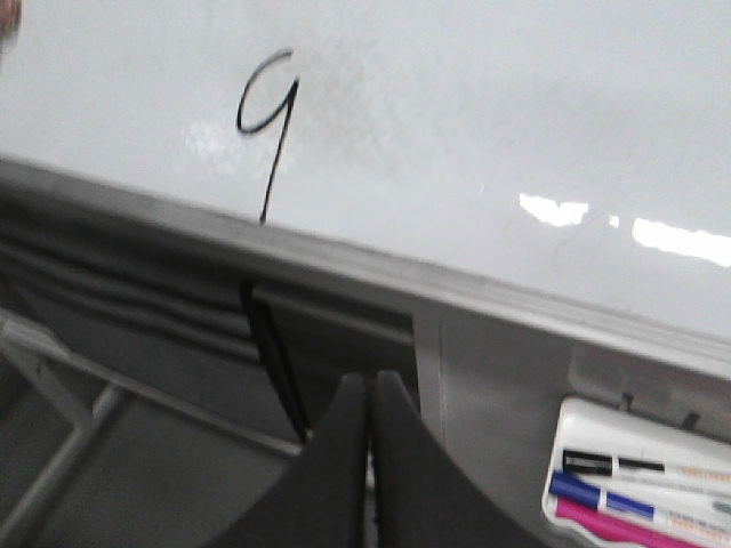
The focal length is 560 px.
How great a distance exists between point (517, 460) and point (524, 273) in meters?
0.283

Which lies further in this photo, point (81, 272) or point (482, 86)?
point (81, 272)

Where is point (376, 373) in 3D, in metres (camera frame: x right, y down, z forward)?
(0.006, 0.101, 0.505)

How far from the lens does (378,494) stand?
0.083m

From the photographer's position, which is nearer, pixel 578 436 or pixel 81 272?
pixel 578 436

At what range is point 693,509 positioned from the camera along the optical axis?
0.365m

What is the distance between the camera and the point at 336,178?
1.070 feet

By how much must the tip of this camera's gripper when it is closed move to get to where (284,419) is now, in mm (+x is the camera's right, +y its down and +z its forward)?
(-99, 149, 527)

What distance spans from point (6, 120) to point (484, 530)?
47.2 centimetres

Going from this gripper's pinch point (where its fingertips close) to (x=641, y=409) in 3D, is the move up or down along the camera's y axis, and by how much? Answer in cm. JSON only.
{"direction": "down", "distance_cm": 6.9}

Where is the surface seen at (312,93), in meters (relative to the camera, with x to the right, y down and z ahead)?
(-0.033, -0.098, 0.324)

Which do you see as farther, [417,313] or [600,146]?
[417,313]

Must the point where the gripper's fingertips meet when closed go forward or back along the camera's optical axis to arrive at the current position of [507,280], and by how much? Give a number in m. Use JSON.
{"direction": "forward", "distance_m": 0.179}

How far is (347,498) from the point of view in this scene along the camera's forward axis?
0.071 metres

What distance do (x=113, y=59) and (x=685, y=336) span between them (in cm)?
37.5

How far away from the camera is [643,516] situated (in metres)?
0.359

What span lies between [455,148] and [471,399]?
241 mm

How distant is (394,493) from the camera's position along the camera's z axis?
7.2 centimetres

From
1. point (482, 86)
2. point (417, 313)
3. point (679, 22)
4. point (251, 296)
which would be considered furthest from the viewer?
point (251, 296)

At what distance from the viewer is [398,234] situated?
31.6 cm

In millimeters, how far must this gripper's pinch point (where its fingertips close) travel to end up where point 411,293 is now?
196

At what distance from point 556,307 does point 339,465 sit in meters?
0.231

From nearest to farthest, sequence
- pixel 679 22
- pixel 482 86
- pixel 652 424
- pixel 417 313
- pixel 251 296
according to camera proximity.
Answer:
pixel 679 22, pixel 482 86, pixel 417 313, pixel 652 424, pixel 251 296

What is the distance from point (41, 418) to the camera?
4.223 feet

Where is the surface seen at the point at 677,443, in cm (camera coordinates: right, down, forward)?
(20.7, 12.2, 38.0)

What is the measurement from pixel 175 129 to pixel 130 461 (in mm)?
1045

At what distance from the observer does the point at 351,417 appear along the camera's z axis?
92 mm
